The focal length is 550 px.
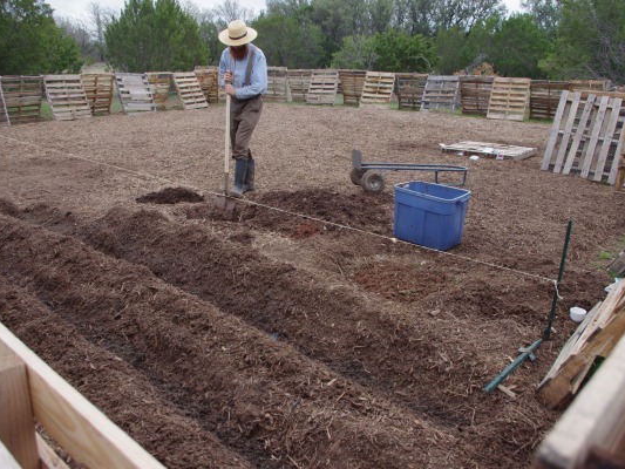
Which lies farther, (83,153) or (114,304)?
(83,153)

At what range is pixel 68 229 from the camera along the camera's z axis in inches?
251

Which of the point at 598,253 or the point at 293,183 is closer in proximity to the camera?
the point at 598,253

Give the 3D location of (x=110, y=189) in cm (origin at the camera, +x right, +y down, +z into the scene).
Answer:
(-300, -67, 819)

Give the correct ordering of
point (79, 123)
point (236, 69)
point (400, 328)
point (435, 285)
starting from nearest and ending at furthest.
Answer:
point (400, 328) < point (435, 285) < point (236, 69) < point (79, 123)

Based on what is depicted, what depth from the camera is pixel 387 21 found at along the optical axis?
41.1 m

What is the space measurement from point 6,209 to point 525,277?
6270mm

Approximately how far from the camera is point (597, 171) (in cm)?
918

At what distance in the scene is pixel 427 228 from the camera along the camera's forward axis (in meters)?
5.65

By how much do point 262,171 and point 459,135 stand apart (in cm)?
675

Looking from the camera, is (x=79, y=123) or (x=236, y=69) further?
(x=79, y=123)

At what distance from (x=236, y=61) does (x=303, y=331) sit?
4382 millimetres

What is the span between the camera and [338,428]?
3.01m

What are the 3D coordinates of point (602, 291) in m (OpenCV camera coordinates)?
(2.53, 0.50, 4.83)

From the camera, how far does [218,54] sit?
108 feet

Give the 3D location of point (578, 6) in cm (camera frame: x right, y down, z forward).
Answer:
(1035, -887, 2149)

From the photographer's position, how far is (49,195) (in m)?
7.83

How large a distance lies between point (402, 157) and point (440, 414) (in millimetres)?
8132

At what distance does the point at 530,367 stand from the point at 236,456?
2.03 metres

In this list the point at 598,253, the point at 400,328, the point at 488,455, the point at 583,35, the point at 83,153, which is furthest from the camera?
the point at 583,35

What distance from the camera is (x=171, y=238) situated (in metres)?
5.70

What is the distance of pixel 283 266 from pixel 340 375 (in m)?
1.50

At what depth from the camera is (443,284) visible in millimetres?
4922
